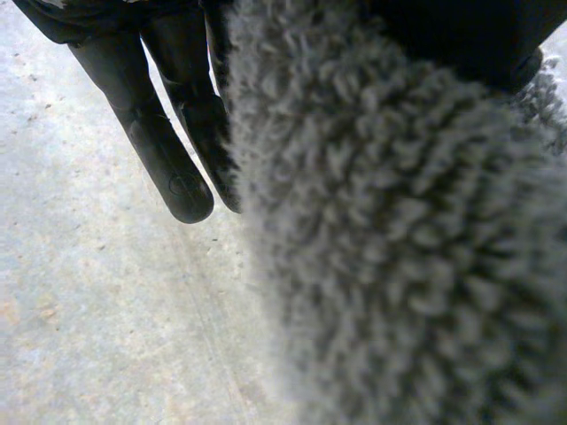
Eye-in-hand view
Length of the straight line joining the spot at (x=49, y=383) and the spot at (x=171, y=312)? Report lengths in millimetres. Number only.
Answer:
228
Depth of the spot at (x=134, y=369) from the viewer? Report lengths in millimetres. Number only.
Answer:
648
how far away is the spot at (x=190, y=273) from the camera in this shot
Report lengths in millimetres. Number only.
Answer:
719
